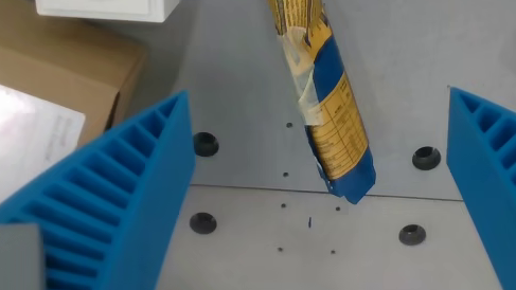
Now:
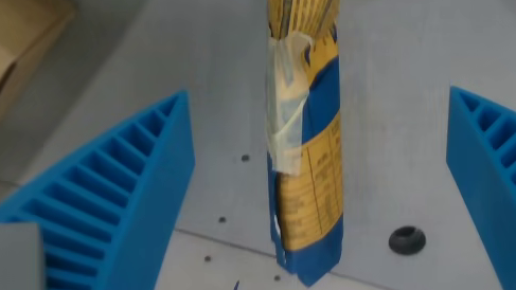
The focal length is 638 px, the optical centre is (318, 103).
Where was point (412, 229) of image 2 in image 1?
[429, 149]
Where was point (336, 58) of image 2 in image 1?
[331, 37]
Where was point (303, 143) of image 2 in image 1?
[320, 101]
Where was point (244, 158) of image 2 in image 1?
[288, 125]
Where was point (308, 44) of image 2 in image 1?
[304, 33]
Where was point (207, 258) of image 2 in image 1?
[282, 205]
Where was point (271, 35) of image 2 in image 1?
[278, 33]
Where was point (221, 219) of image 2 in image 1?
[285, 174]
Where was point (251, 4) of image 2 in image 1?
[262, 15]
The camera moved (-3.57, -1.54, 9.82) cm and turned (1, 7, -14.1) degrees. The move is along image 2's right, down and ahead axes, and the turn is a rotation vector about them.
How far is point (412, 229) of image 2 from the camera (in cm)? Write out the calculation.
In image 1: (429, 149)
Lens distortion: small
With the camera's turn undone = (429, 149) rotated by (-1, -7, 14.1) degrees = (335, 175)
Shift in x = 335 − 412 = -77 px
Pixels from centre = 335 − 318 = 17 px
Depth = (focal length × move right − pixels from centre × move ahead) / shift = (638 × (-3.57) − 17 × 9.82) / (-77) = (-2277.66 − 166.94) / (-77) = -2444.6 / (-77) = 31.7 cm
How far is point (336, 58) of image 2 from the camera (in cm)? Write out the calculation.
In image 1: (331, 37)
Lens distortion: small
With the camera's turn undone = (331, 37) rotated by (-1, -7, 14.1) degrees = (268, 44)
Shift in x = 268 − 336 = -68 px
Pixels from centre = 268 − 318 = -50 px
Depth = (focal length × move right − pixels from centre × move ahead) / shift = (638 × (-3.57) − (-50) × 9.82) / (-68) = (-2277.66 − (-491)) / (-68) = -1786.66 / (-68) = 26.3 cm
